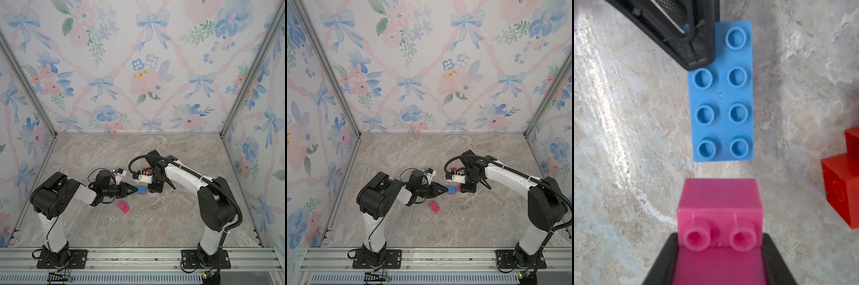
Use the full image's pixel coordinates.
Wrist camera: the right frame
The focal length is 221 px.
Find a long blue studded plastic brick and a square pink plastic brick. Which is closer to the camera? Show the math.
Long blue studded plastic brick: at (722, 93), depth ≈ 10.7 cm
Square pink plastic brick: at (720, 204), depth ≈ 8.2 cm
Compare the depths: 8.2 < 10.7
Closer: square pink plastic brick
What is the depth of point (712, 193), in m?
0.09
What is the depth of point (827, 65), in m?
0.15
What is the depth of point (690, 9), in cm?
8.3
